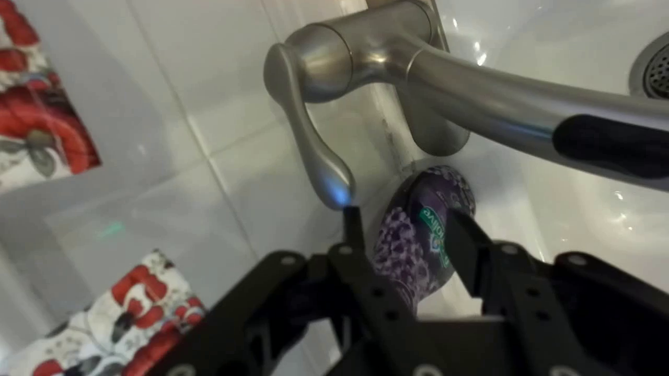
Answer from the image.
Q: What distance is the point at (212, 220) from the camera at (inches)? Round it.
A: about 10 inches
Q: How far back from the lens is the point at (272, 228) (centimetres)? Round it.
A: about 28 centimetres
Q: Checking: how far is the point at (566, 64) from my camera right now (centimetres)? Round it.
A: about 48 centimetres
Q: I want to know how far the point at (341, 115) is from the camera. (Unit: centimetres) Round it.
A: about 37 centimetres
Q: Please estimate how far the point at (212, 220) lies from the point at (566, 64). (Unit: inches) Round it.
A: about 19 inches
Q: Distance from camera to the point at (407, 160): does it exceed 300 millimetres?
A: yes
